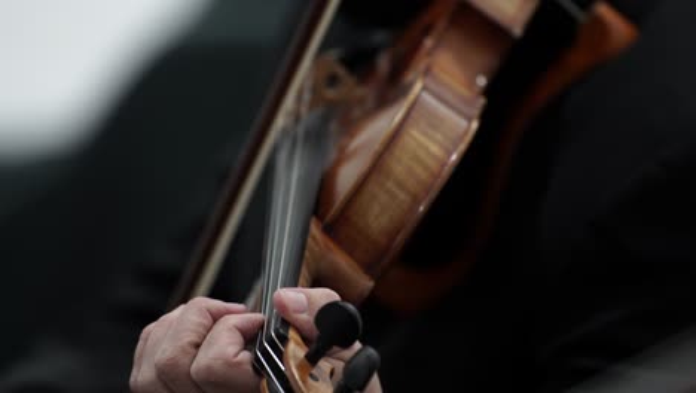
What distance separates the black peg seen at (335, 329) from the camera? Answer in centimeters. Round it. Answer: About 66cm
